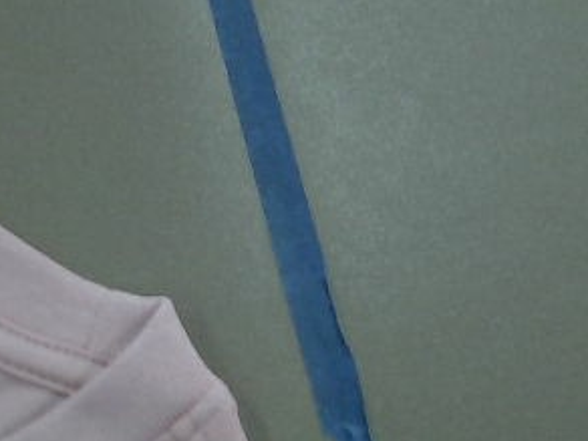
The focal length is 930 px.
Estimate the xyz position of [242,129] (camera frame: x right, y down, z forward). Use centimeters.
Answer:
(-1.1, -2.0, 20.5)

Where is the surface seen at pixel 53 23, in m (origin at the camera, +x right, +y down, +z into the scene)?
(-0.055, -0.046, 0.211)

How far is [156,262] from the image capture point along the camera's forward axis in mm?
189

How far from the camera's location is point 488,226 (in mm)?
202

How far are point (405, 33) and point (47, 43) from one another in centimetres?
8.3

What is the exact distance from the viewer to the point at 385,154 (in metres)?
0.207

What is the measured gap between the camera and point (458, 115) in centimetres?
21.4

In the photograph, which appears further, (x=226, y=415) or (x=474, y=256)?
(x=474, y=256)

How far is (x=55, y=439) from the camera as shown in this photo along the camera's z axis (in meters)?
0.167

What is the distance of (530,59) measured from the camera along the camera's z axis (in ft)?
0.731

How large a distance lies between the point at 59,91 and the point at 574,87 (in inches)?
4.57

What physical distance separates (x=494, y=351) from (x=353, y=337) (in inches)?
1.10

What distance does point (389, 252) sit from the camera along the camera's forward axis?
0.645 ft

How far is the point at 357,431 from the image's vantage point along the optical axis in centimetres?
17.9

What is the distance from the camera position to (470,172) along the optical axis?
8.18 inches

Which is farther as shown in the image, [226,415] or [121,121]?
[121,121]

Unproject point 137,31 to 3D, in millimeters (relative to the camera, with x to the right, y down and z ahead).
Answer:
(-36, -44, 213)

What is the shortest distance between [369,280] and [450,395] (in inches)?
1.09

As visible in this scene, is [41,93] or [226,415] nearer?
[226,415]

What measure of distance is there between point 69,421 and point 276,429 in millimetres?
39

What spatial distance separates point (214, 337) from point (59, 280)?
3.3 centimetres
